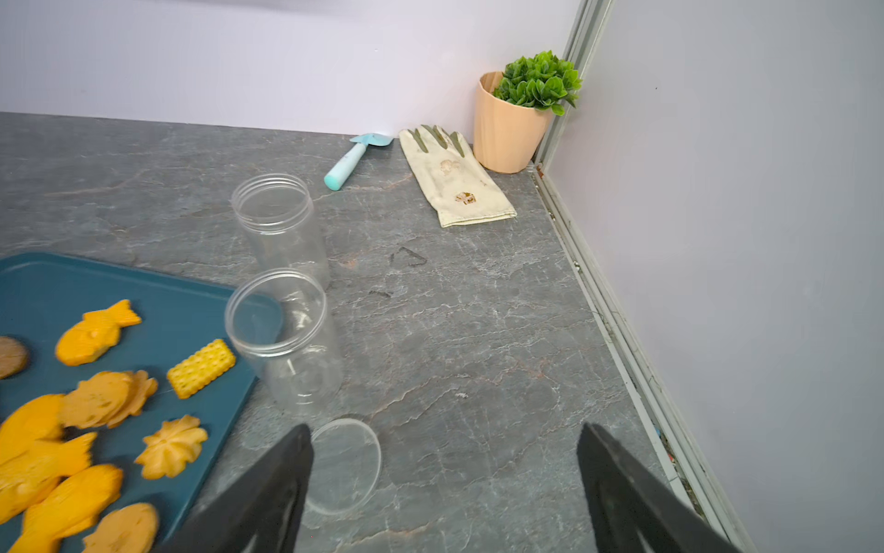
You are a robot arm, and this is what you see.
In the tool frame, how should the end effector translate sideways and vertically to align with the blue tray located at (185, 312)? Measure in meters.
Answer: Left by 0.280 meters and down by 0.099 meters
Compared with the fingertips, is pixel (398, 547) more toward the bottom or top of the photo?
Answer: Bottom
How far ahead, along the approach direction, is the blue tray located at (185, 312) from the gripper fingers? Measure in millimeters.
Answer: 212 millimeters
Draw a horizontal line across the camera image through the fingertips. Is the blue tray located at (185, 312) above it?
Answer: Yes
